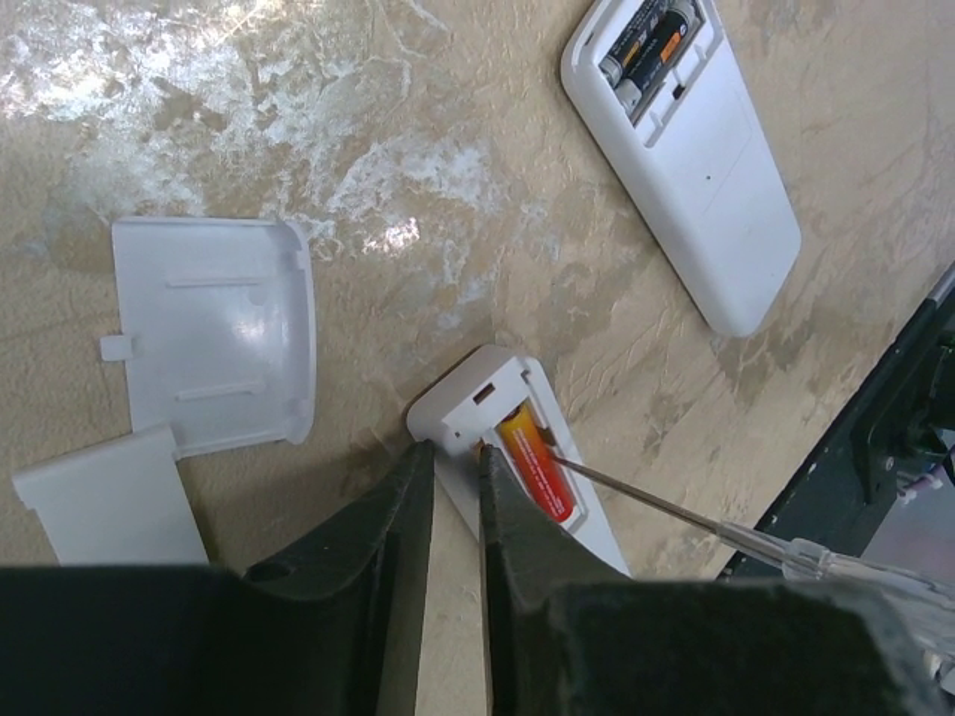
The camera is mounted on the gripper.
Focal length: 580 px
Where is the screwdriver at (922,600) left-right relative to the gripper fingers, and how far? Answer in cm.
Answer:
Right by 8.8 centimetres.
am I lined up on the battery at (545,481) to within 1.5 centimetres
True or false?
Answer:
False.
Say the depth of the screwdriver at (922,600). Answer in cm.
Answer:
10.6 centimetres.
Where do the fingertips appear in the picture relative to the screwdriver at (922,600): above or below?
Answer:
Above.
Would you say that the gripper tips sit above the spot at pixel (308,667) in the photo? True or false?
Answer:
True.
